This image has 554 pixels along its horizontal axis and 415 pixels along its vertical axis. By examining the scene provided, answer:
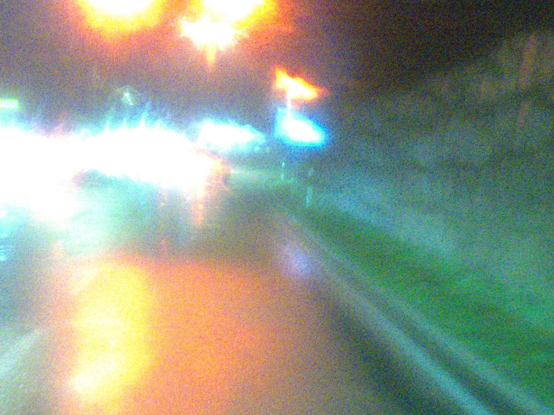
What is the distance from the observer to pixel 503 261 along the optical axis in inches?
626

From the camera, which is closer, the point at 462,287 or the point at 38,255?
the point at 462,287

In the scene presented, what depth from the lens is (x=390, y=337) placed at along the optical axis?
12937mm

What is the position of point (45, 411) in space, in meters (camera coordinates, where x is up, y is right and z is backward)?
(-1.20, -1.37, -9.03)

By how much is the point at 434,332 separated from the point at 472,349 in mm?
1714

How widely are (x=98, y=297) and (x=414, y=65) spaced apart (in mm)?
36152

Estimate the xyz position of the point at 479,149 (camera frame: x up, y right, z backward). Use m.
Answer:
(0.70, 2.45, -18.56)

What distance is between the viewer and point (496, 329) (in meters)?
12.4

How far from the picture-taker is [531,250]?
14.7 meters

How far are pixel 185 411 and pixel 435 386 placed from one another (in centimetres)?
188

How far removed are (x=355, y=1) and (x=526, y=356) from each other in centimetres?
3608

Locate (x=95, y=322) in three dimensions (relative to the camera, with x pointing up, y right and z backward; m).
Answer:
(-1.02, -1.61, -13.54)

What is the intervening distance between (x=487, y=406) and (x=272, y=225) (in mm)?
37371

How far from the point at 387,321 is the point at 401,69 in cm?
3272

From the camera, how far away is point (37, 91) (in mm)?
55615

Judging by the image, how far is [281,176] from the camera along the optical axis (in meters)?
46.5

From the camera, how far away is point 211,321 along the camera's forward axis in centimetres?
1341

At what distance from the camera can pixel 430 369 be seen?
36.5 ft

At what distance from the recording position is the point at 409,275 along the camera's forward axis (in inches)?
698

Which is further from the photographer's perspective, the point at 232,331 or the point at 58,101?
the point at 58,101

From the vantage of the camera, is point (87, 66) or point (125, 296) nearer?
point (125, 296)

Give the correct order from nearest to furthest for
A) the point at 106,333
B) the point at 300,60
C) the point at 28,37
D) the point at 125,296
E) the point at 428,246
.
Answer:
the point at 106,333 < the point at 125,296 < the point at 428,246 < the point at 300,60 < the point at 28,37

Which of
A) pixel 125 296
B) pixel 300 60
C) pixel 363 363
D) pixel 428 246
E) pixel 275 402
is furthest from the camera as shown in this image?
pixel 300 60
